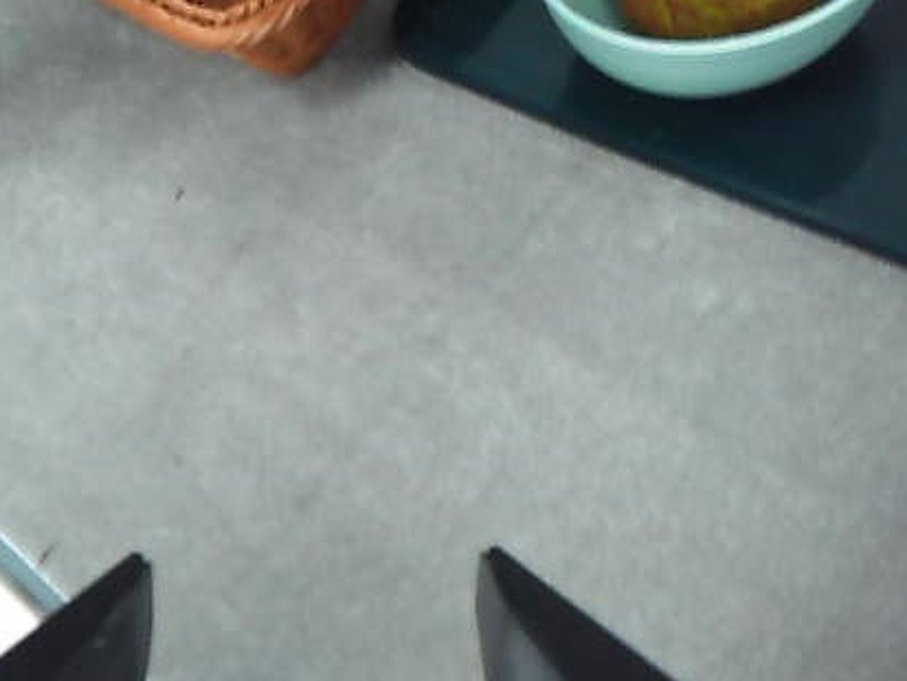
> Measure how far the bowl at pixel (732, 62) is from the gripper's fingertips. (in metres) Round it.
0.25
